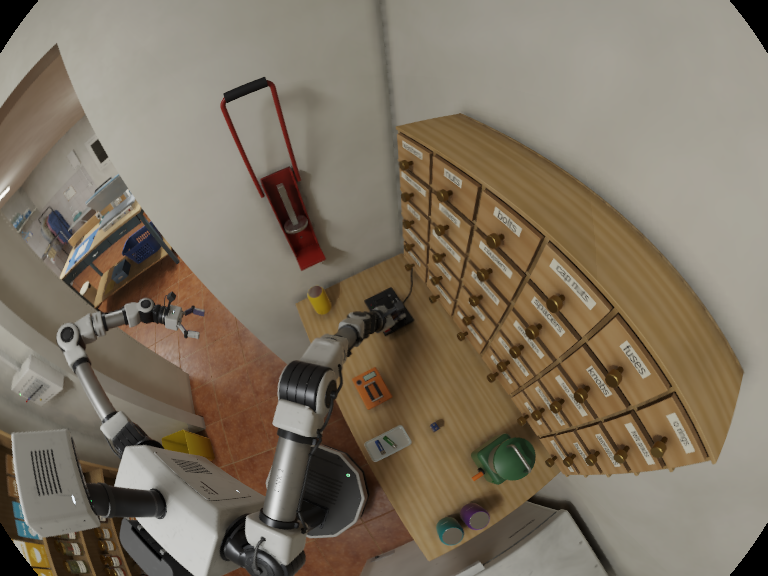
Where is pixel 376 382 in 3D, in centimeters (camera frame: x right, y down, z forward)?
(-2.4, 30.5, 83.8)

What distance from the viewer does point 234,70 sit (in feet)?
1.32

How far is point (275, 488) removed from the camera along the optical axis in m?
0.35

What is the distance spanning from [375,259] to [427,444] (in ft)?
2.45

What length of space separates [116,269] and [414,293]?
377.2 centimetres

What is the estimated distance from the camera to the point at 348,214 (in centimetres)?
89.8

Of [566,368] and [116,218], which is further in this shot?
[116,218]

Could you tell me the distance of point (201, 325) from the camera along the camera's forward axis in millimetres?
2080

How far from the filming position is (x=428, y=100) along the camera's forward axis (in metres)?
0.51

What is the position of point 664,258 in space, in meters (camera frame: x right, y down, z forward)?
(0.354, -0.037, 0.209)

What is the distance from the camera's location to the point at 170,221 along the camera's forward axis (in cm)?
57.4

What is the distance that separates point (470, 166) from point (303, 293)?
891 mm

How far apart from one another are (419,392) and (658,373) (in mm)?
728

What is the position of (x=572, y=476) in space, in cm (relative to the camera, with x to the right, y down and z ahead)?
(59.0, 59.0, 55.6)

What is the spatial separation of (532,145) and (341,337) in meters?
0.53

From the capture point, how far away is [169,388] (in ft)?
4.77

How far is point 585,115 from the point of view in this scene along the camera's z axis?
0.770 feet

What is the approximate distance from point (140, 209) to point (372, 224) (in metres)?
2.71

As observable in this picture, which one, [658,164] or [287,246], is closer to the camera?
[658,164]

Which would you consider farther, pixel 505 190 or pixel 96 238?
pixel 96 238

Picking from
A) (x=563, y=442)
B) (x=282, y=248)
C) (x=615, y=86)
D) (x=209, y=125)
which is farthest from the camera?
(x=282, y=248)

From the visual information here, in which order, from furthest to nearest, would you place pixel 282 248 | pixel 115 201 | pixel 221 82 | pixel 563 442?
pixel 115 201
pixel 282 248
pixel 221 82
pixel 563 442

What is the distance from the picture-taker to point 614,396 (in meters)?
0.21
